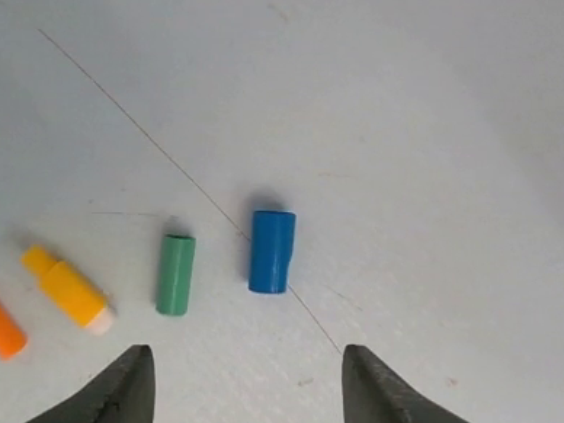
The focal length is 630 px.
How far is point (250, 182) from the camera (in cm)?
24.3
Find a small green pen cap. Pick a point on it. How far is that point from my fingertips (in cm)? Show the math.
Where the fingertips would meet: at (248, 360), depth ≈ 14.9 cm
Small green pen cap: at (179, 244), depth ≈ 23.4 cm
Forward = object depth - fingertip depth = 23.4 - 14.9 = 8.5 cm
Right of the fingertips ≈ -2.7 cm
Down from the fingertips ≈ -3.3 cm
Total distance = √(forward² + right² + down²) = √(8.5² + (-2.7)² + (-3.3)²) = 9.5 cm
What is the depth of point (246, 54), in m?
0.234
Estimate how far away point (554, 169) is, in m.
0.255
